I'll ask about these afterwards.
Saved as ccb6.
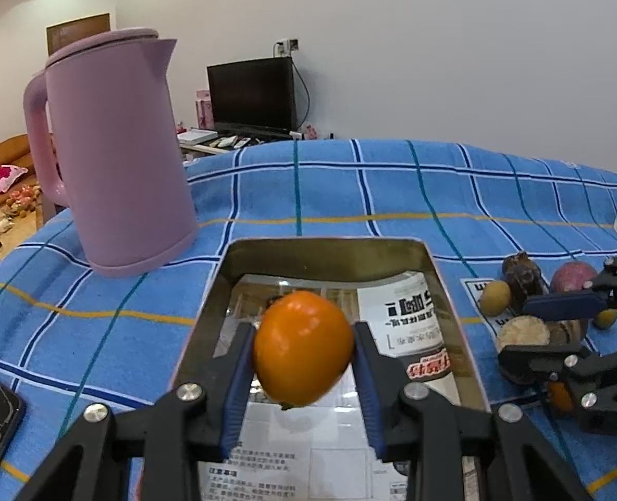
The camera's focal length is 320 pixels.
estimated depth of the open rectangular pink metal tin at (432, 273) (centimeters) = 21
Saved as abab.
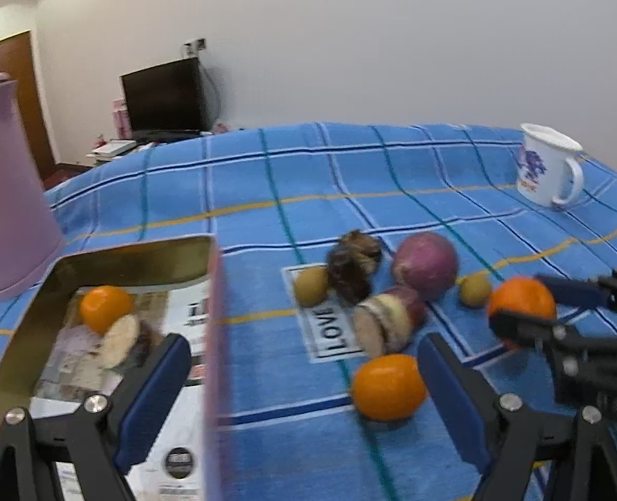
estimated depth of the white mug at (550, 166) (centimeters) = 32
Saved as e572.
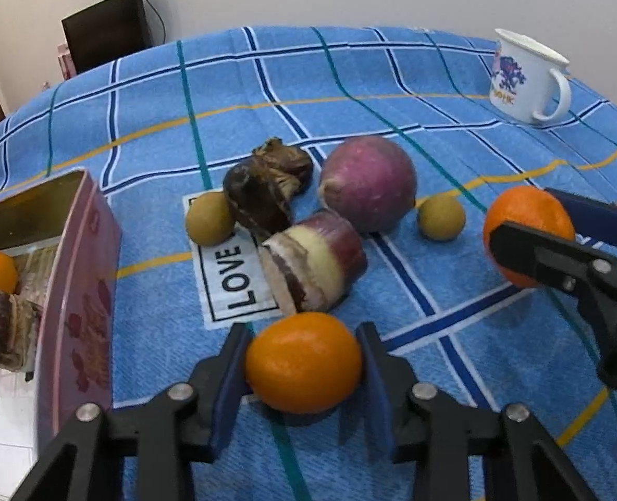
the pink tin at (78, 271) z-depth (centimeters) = 11
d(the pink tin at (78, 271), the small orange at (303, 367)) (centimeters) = 10
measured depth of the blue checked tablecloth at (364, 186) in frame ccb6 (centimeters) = 37
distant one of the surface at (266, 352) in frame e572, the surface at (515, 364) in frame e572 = surface at (515, 364) in frame e572
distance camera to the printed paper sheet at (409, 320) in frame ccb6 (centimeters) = 22
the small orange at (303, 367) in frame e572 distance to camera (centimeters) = 9
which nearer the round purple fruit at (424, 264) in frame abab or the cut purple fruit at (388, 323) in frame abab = cut purple fruit
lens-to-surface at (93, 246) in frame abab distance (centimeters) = 30
